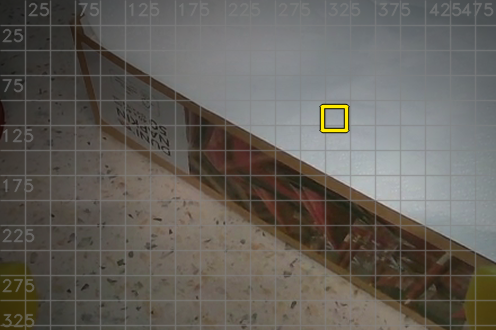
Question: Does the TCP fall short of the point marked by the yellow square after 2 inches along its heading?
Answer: Yes

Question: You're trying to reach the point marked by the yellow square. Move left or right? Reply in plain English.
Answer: Right, no doubt.

